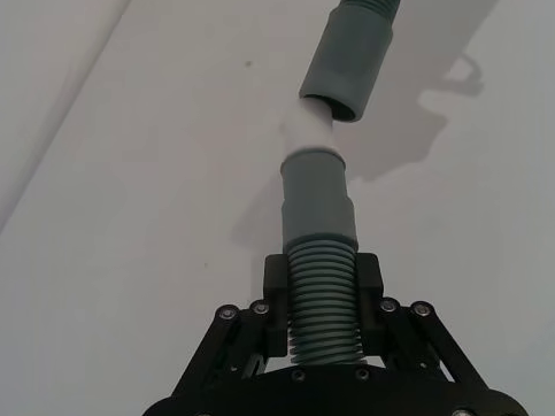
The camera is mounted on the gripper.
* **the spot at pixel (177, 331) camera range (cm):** 26.8
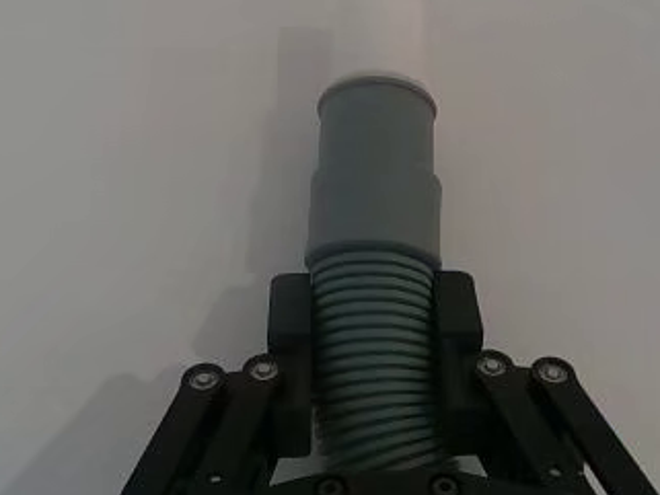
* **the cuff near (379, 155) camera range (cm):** 16.7
